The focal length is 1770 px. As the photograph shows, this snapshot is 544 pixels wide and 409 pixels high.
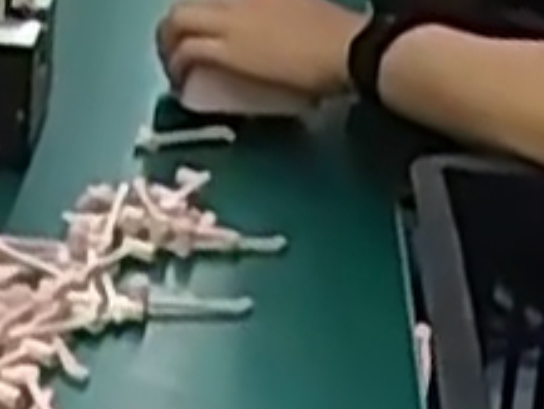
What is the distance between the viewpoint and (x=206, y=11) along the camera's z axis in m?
1.126

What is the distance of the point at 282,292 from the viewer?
0.968 meters

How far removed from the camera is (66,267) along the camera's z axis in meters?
0.941

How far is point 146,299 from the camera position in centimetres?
92.6

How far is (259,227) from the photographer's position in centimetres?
101.9

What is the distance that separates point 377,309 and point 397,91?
135 millimetres

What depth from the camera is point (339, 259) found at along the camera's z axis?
1016 millimetres

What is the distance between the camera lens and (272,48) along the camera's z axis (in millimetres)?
1128

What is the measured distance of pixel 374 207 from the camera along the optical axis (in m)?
1.056

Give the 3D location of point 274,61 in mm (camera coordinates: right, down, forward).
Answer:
(2, -92, 1132)

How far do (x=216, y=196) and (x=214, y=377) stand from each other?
0.185 meters

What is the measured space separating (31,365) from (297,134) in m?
0.369

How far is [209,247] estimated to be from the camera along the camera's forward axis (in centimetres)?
99.3

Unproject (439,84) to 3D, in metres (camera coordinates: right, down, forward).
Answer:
(0.093, -0.067, 0.980)

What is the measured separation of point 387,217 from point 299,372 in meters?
0.173

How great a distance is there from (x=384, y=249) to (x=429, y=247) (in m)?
0.109

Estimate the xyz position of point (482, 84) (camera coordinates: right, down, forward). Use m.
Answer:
(0.115, -0.065, 0.958)
